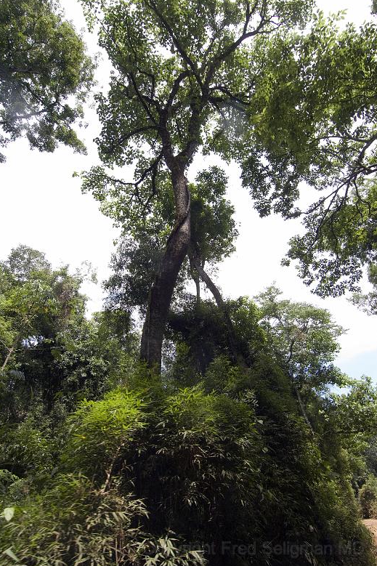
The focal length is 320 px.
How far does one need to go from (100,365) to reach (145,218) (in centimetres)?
524

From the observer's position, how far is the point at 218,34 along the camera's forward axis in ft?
25.0

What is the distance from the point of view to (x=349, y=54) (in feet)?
14.0

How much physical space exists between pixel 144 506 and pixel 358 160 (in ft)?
21.7

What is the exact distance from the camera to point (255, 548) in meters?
2.99

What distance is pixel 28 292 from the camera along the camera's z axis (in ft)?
21.4

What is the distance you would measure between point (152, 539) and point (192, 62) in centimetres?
872

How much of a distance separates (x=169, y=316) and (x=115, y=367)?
95.0 inches

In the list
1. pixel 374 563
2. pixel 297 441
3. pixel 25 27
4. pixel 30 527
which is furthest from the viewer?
pixel 25 27

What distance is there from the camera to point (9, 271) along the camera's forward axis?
653 inches

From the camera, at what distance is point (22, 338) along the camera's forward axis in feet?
24.5

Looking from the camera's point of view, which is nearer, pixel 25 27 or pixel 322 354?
pixel 25 27

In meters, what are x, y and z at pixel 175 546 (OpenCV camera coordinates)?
(-0.10, 2.02, 2.45)

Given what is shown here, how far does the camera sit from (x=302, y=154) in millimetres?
5219

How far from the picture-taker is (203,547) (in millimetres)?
2615

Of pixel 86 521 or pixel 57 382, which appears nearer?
pixel 86 521

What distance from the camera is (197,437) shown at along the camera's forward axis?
9.65 feet

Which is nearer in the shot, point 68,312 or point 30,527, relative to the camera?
point 30,527

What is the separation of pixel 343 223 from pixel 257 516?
694cm

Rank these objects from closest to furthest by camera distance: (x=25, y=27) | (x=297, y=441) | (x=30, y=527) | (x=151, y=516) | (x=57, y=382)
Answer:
(x=30, y=527)
(x=151, y=516)
(x=297, y=441)
(x=25, y=27)
(x=57, y=382)

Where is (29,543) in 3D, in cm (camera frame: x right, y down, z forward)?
(-97, 159, 195)

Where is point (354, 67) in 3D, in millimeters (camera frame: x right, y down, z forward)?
(2199, -2852, 4262)

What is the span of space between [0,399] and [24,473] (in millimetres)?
3829
